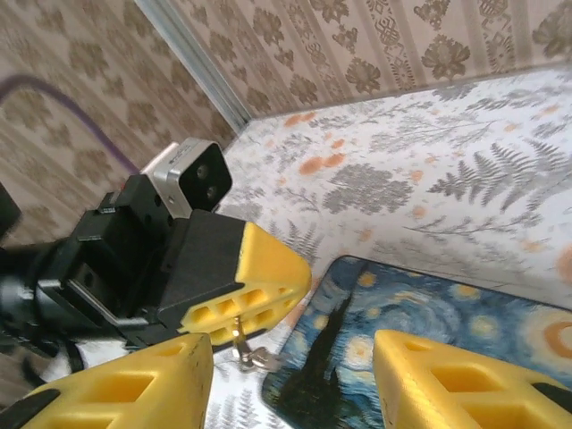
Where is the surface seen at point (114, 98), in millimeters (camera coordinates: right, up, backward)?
(-340, 226, -676)

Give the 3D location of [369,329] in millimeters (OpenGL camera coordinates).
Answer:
(55, -78, -236)

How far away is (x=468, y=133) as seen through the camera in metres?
0.413

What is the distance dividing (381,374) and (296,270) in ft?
0.278

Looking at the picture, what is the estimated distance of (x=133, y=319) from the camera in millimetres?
151

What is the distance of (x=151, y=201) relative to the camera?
177 millimetres

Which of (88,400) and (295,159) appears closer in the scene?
(88,400)

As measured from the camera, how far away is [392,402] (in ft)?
0.261

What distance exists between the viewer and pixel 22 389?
598mm

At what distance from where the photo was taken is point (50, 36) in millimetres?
596

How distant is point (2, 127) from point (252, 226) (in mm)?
613

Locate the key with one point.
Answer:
(252, 357)

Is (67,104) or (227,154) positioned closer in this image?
(67,104)

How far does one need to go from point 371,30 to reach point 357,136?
165 millimetres

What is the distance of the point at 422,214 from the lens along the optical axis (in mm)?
372

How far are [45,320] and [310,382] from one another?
6.32 inches

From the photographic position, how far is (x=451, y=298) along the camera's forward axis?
0.220m

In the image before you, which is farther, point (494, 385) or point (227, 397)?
point (227, 397)
